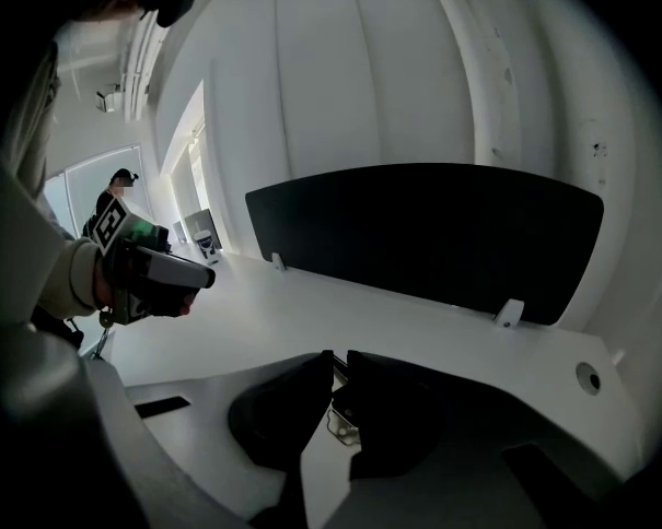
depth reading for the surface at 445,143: 10.2 inches
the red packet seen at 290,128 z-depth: not in this picture
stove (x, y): no stove in view
